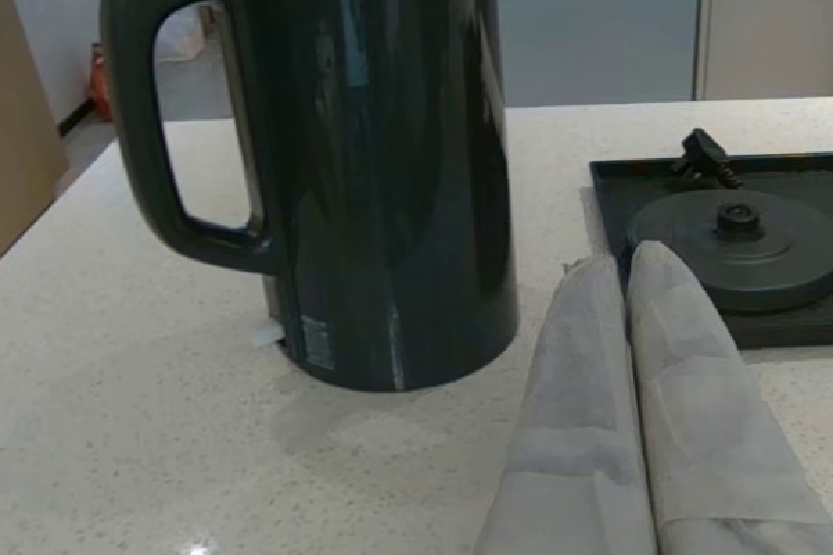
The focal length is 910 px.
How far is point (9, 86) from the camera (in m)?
2.517
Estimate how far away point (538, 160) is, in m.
0.749
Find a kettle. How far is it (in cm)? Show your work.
Pixel: (361, 129)
Endpoints: (123, 159), (505, 141)
Size in pixels = √((505 - 123)² + (159 - 141)²) = 382 px
Actual size ≈ 17.8 cm
Depth = focal length × actual size / size in pixels = 910 × 17.8 / 382 = 42.4 cm
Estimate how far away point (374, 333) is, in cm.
46.7
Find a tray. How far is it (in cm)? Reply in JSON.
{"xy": [803, 317], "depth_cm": 54.0}
